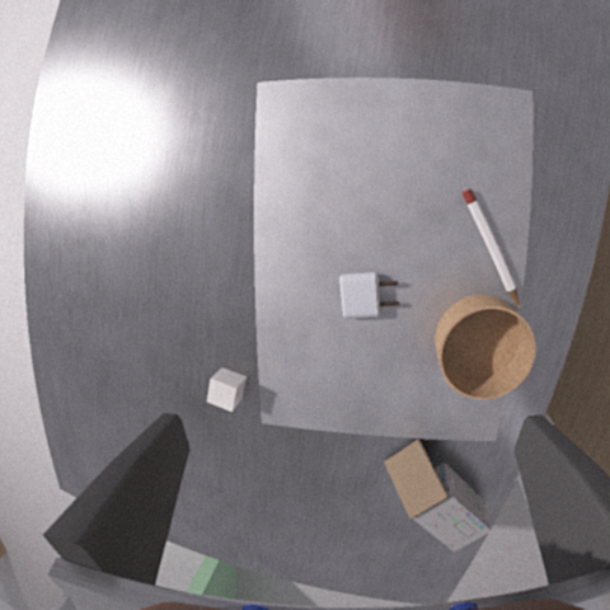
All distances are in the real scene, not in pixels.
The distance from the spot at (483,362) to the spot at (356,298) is 14.1 cm.
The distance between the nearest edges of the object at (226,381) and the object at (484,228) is 27.7 cm.
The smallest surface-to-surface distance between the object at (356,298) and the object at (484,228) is 8.7 cm.
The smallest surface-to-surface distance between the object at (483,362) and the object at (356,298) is 4.2 cm.
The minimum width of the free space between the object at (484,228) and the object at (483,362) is 0.4 cm.
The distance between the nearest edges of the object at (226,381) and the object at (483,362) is 20.0 cm.
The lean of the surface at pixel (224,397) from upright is 90 deg.
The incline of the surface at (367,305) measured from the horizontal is 0 deg.
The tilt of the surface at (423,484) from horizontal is 51 deg.
